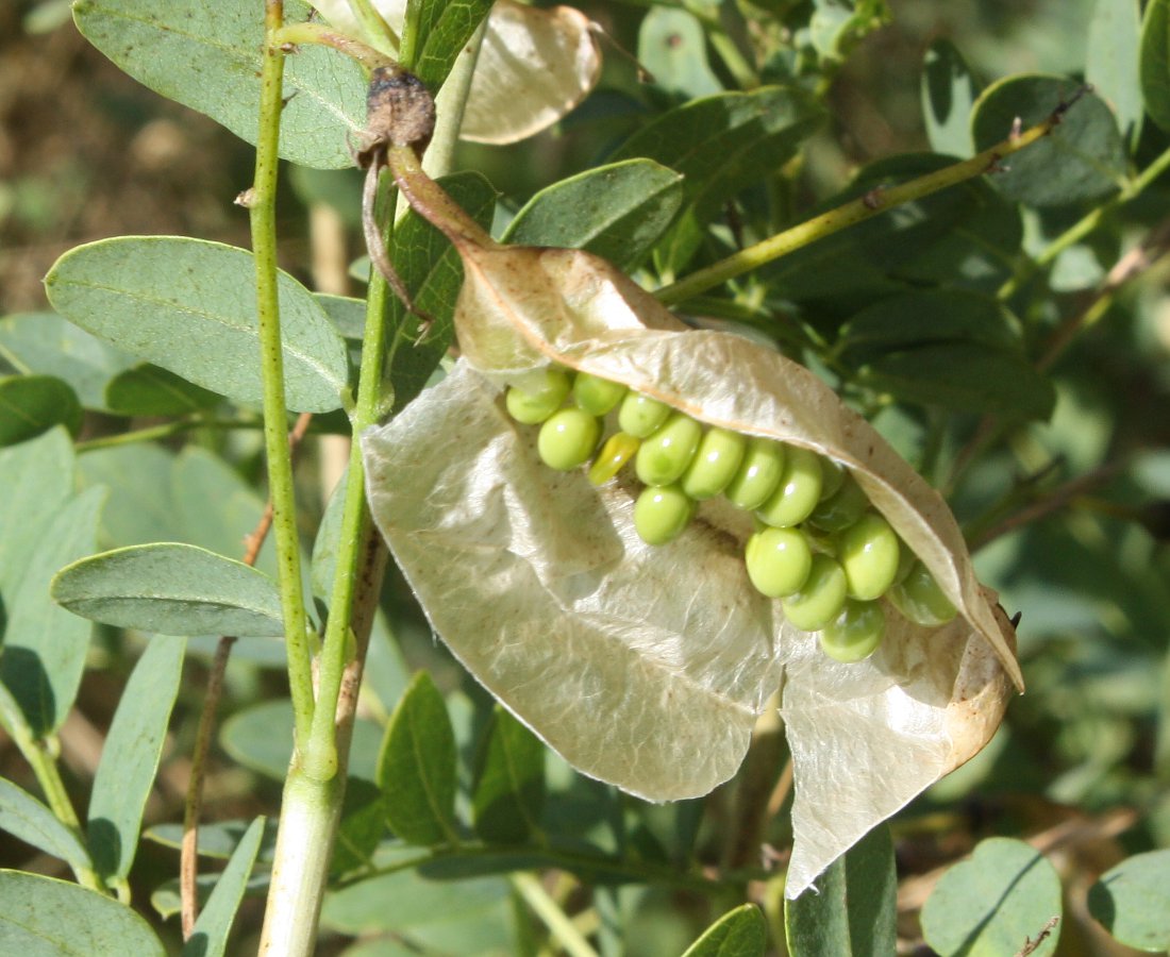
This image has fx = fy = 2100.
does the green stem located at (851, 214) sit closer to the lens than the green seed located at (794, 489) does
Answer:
nope
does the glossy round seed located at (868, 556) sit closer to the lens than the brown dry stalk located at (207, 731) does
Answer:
yep
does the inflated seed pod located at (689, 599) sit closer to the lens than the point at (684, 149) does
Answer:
yep
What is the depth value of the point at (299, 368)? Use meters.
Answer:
0.149 meters, roughly.
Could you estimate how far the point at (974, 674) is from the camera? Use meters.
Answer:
Somewhere near 0.137 meters.
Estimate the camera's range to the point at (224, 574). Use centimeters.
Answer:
14.8 centimeters or so.
